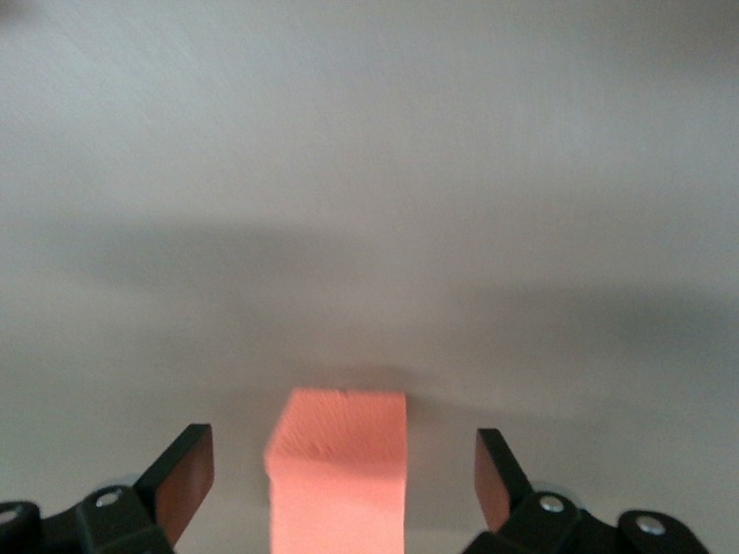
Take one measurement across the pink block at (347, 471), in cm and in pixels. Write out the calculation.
Real size ≈ 5.8 cm
Edges: (267, 471), (405, 471)
Apparent size = 405 - 267 = 138 px
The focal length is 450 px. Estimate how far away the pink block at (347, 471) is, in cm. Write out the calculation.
Depth = focal length · real size / apparent size = 450 · 5.8 / 138 = 18.9 cm
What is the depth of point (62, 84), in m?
0.212
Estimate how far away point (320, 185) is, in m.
0.214
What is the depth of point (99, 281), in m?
0.234
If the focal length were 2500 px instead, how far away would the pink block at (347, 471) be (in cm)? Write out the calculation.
Depth = focal length · real size / apparent size = 2500 · 5.8 / 138 = 105.1 cm
